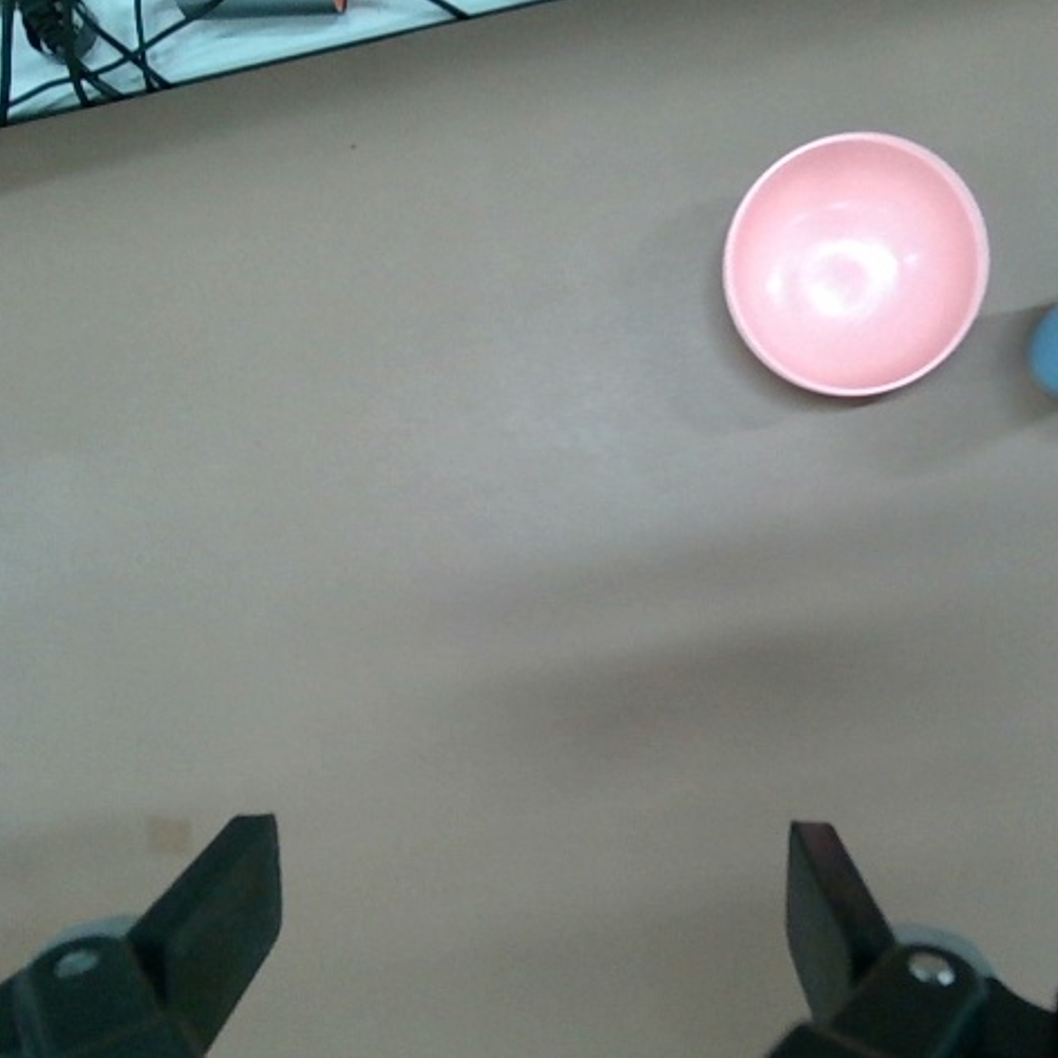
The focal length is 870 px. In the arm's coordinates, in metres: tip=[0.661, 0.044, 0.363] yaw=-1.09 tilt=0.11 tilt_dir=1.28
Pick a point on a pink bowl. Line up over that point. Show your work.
Pink bowl: pixel (857, 251)
Going straight down, the gripper lands at: (624, 599)
Error right in the image ~ 0.137 m
Error up in the image ~ 0.200 m
Image right, in the arm's axes = (cos(yaw), sin(yaw)) = (cos(-1.09), sin(-1.09)) = (0.462, -0.887)
Image up, in the arm's axes = (-sin(yaw), cos(yaw)) = (0.887, 0.462)
Move = error right * image right + error up * image up = 0.137 * (0.462, -0.887) + 0.200 * (0.887, 0.462) = (0.241, -0.029) m
Target = tip + move = (0.661, 0.044) + (0.241, -0.029) = (0.902, 0.015) m
Length of the move = sqrt(0.241**2 + (-0.029)**2) = 0.243 m
Lined up before the move (within 0.02 m)? 0.243 >= 0.02, so no
